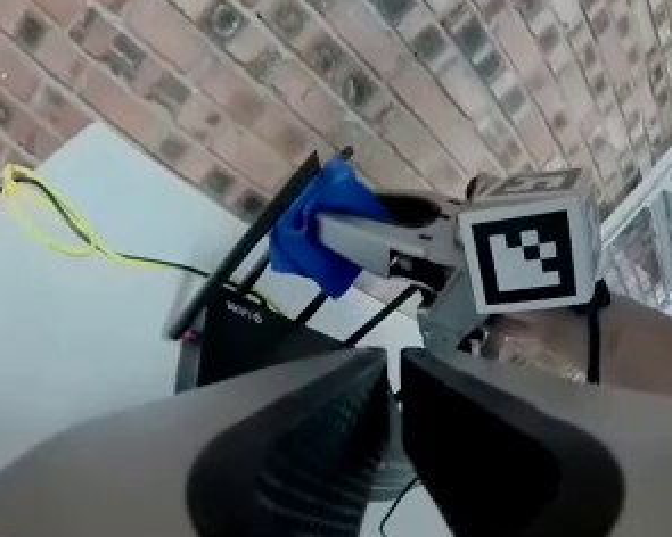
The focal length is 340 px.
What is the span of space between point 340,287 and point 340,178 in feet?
0.297

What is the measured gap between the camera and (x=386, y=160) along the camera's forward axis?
0.522 metres

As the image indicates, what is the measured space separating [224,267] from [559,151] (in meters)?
0.655

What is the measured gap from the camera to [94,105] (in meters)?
0.396

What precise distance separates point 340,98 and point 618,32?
0.577 m

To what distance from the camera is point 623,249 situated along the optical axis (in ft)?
2.831

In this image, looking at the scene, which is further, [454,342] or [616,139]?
[616,139]

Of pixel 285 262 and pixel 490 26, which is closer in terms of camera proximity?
pixel 285 262

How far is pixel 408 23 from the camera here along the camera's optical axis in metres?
0.386

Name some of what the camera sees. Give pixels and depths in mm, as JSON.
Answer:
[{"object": "router", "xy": [244, 340], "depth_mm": 327}, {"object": "cloth", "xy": [315, 255], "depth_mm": 276}]

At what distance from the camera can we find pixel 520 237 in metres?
0.164

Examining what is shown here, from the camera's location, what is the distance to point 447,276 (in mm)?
203

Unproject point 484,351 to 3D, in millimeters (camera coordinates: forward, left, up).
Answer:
(238, -103, -64)

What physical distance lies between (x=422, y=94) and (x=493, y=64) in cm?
13.3

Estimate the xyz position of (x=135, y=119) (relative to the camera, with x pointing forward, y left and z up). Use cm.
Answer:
(41.9, 28.2, 18.6)

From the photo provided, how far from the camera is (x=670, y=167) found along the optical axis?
598 mm

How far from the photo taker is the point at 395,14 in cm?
37.6

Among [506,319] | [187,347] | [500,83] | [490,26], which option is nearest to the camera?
[506,319]
